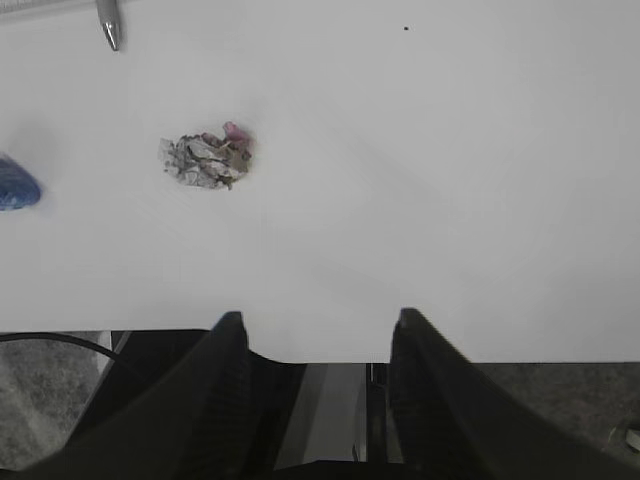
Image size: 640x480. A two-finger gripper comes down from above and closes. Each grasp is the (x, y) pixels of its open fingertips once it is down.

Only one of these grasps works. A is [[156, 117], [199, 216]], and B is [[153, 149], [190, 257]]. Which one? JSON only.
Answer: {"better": "A", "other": "slips"}

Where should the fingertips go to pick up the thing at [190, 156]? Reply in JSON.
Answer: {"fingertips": [[161, 166], [256, 144]]}

